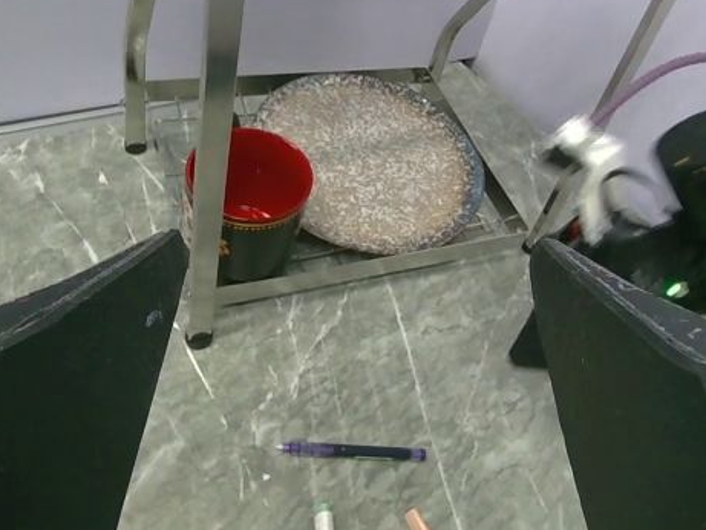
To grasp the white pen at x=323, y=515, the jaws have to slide left.
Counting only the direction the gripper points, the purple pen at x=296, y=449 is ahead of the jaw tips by 5.1 cm.
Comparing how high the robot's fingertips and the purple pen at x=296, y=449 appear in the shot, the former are higher.
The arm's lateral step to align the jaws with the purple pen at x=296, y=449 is 6.1 cm left.
